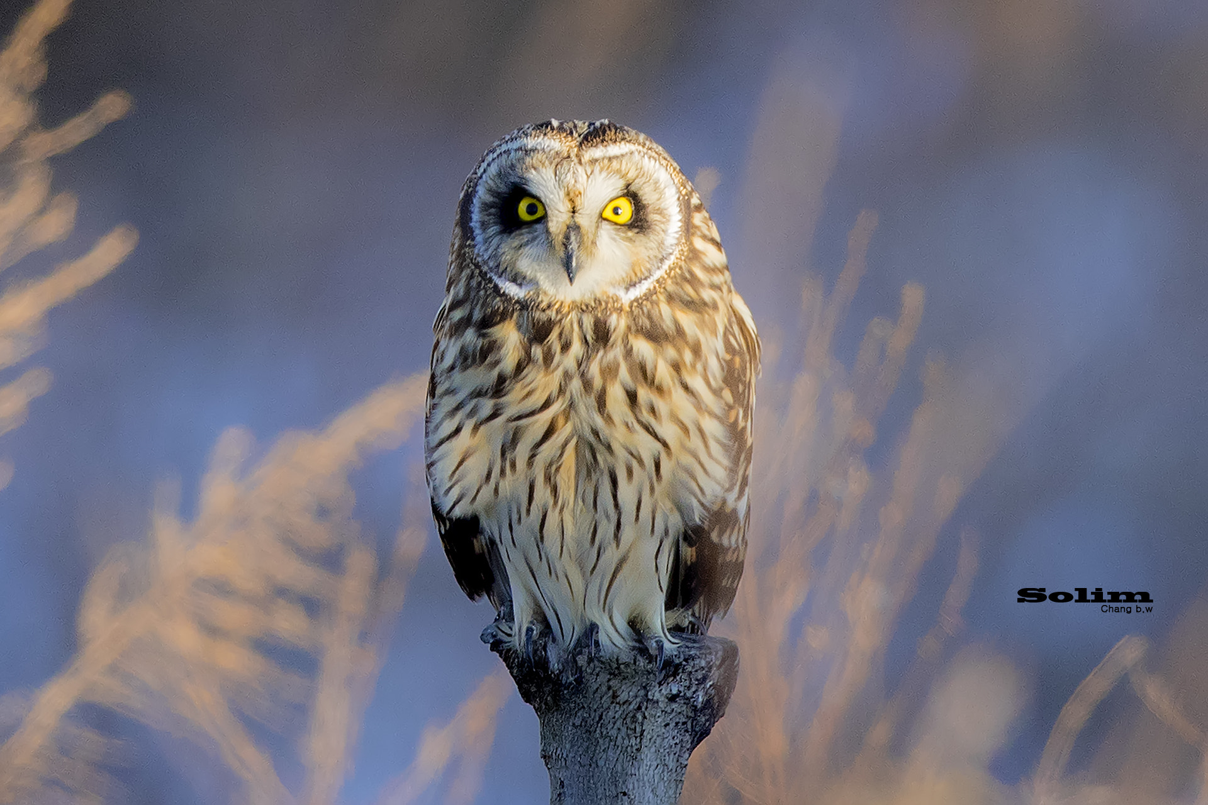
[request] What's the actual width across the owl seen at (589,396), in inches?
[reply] I'd estimate 7.1 inches.
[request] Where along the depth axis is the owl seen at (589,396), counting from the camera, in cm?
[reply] It's 77.2 centimeters away.
